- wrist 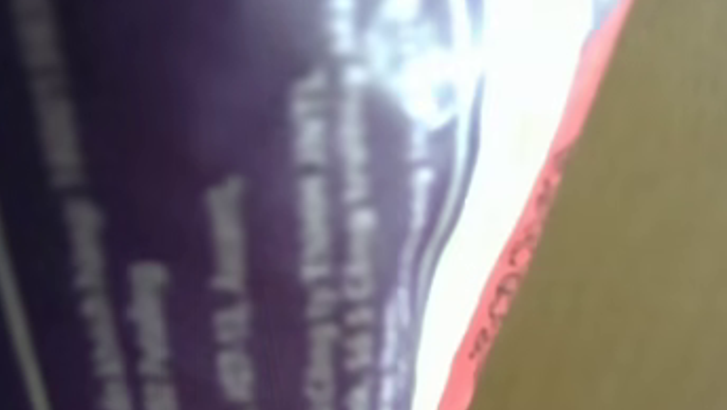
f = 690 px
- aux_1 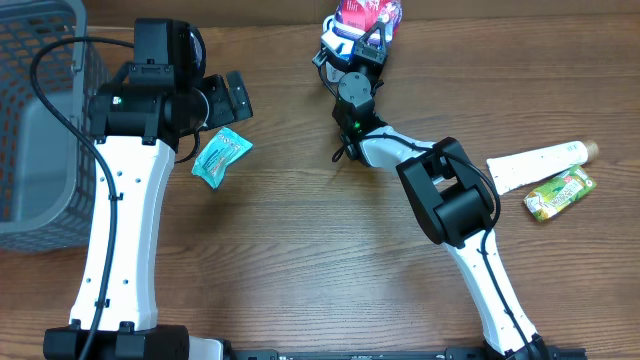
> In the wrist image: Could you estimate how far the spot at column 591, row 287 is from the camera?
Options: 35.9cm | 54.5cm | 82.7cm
35.9cm
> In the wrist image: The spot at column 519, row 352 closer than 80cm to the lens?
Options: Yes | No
Yes
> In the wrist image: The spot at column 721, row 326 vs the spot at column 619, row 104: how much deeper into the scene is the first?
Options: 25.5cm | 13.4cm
13.4cm
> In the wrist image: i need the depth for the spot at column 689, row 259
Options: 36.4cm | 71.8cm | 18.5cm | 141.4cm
36.4cm
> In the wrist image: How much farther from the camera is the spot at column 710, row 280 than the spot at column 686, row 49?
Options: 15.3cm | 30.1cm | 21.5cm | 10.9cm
10.9cm
